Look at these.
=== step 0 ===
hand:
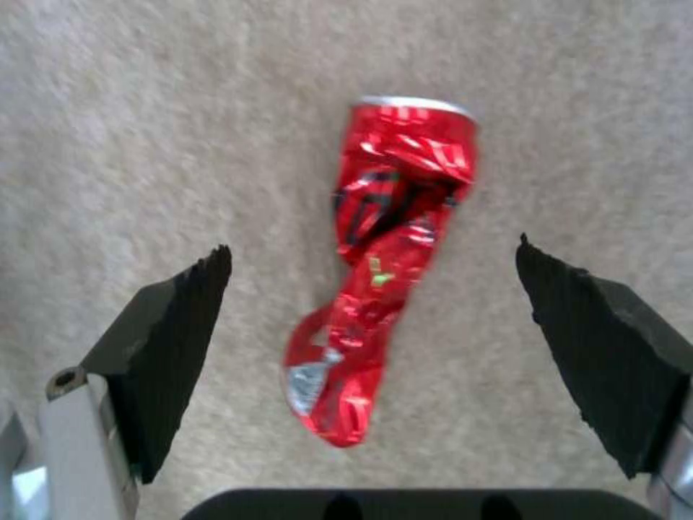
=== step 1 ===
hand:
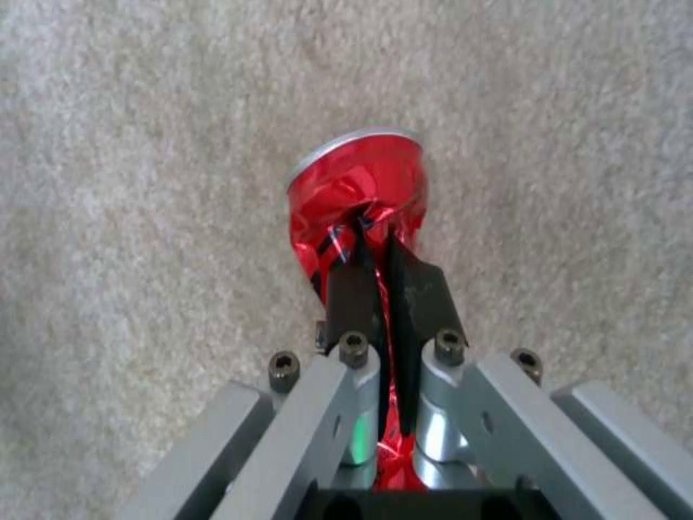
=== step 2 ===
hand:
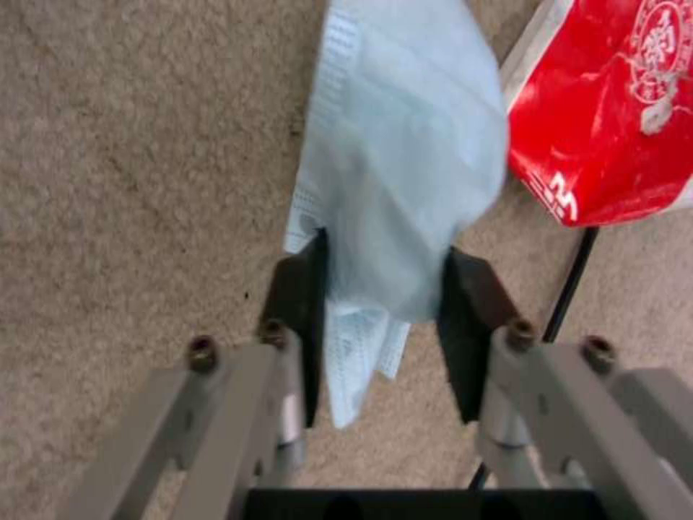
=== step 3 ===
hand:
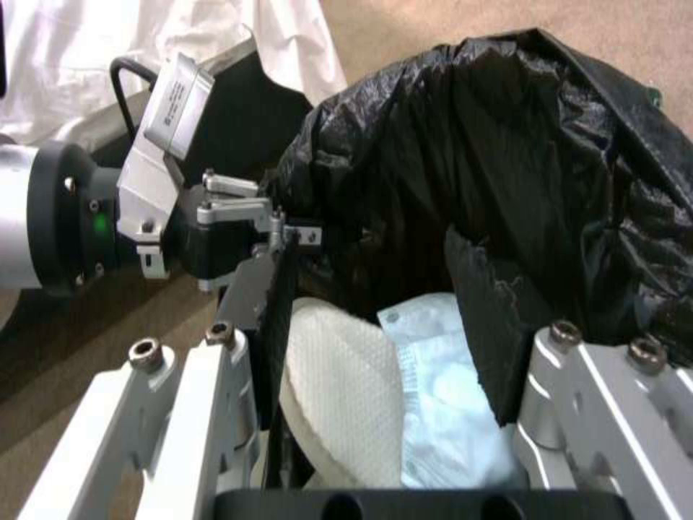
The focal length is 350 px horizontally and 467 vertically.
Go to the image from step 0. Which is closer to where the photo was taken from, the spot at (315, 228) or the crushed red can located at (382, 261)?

The crushed red can located at (382, 261).

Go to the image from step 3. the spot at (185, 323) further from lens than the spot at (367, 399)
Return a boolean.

True

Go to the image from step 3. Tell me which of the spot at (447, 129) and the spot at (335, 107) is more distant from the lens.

The spot at (335, 107).

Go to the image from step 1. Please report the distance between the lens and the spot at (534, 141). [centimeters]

13.4 cm.

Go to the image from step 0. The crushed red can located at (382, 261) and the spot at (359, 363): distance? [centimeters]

3.7 cm.

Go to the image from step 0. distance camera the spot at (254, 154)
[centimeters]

19.5 cm.

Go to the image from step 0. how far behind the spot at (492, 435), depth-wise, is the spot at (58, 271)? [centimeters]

6.9 cm.

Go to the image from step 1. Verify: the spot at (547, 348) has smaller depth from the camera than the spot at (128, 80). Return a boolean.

True

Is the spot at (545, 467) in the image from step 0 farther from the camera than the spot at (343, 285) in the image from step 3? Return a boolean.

False

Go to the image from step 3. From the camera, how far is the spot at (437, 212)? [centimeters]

22.0 cm.

